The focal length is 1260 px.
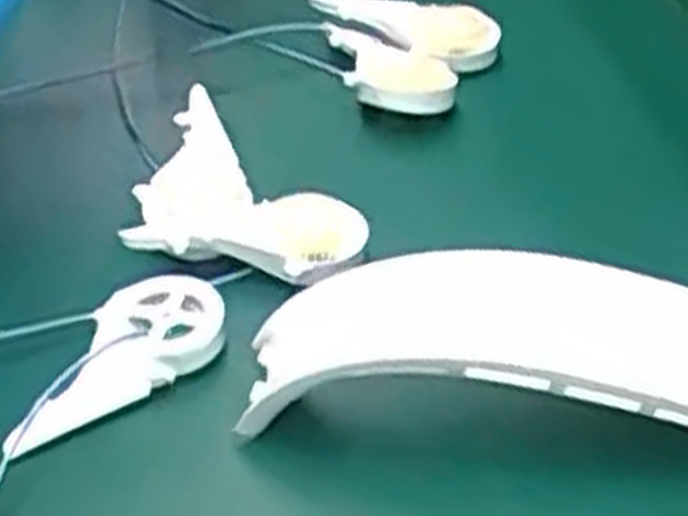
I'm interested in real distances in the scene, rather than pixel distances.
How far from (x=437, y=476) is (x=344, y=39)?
10.57 inches

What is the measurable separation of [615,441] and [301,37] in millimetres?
286

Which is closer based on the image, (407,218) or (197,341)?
(197,341)

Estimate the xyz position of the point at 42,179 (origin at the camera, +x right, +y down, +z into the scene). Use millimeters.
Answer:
(-143, -37, 589)

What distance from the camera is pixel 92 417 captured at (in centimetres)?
43.9

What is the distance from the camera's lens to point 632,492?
0.401 m

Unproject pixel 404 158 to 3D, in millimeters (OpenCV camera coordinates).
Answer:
(27, -45, 574)

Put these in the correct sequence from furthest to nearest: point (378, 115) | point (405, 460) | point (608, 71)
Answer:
1. point (608, 71)
2. point (378, 115)
3. point (405, 460)

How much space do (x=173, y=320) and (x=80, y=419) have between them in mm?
49

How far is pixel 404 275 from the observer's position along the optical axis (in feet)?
1.395

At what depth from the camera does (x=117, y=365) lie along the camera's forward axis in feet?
1.464

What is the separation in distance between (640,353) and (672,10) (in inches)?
10.37

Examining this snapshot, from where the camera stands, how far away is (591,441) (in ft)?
1.345

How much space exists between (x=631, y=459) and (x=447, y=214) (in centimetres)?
18.6

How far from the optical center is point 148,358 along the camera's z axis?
1.467 ft

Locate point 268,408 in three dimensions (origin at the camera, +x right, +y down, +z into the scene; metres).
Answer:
(-0.026, 0.050, 0.425)

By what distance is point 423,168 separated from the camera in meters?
0.571

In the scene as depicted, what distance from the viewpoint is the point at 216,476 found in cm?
42.4

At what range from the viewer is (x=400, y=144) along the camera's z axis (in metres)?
0.575

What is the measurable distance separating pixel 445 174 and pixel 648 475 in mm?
197

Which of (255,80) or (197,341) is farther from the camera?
(255,80)

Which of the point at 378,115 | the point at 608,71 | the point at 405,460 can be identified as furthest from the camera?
the point at 608,71
